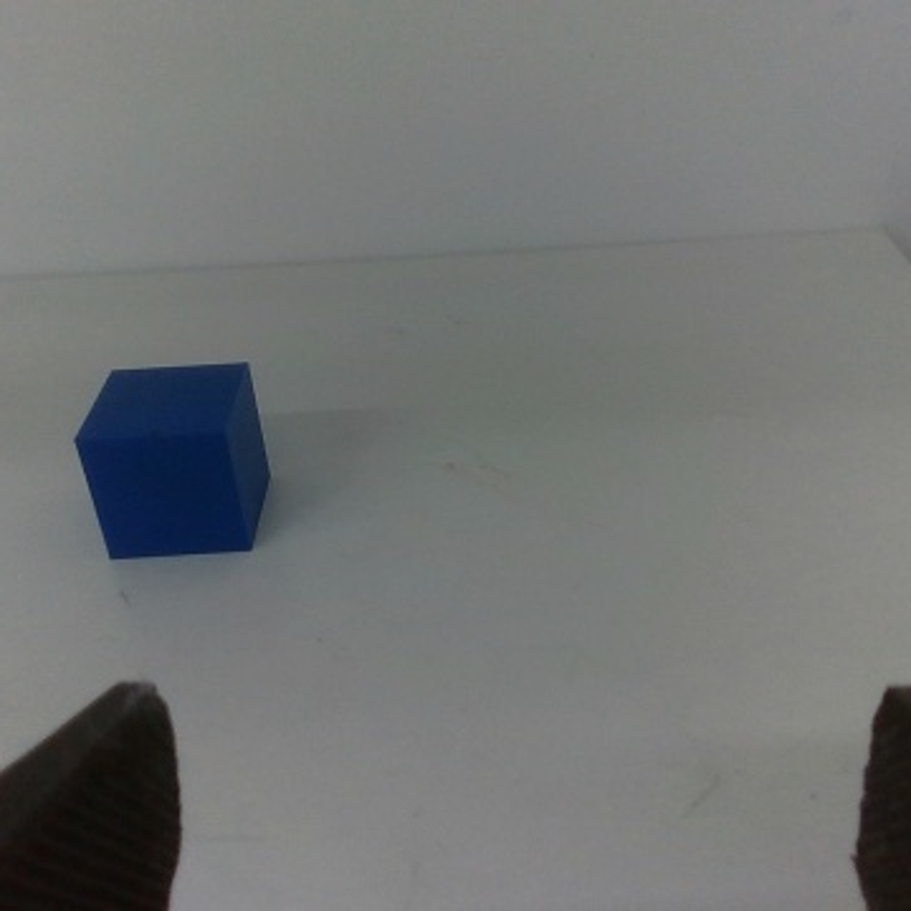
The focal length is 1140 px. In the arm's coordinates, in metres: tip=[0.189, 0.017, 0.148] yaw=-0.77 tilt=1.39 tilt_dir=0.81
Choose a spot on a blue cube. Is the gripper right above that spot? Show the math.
Blue cube: pixel (168, 441)
Spot straight below the gripper: below the picture
Error right in the picture ≈ -0.112 m
Error up in the picture ≈ 0.245 m
Picture right, in the arm's axes = (cos(yaw), sin(yaw)) = (cos(-0.77), sin(-0.77)) = (0.718, -0.696)
Picture up, in the arm's axes = (-sin(yaw), cos(yaw)) = (0.696, 0.718)
Move = error right · picture right + error up · picture up = -0.112 · (0.718, -0.696) + 0.245 · (0.696, 0.718) = (0.090, 0.254) m
New position = tip + move = (0.189, 0.017) + (0.090, 0.254) = (0.279, 0.271) m
Distance to move = √(0.090² + 0.254²) = 0.269 m
Lined up (within 0.02 m)? 0.269 ≥ 0.02, so no
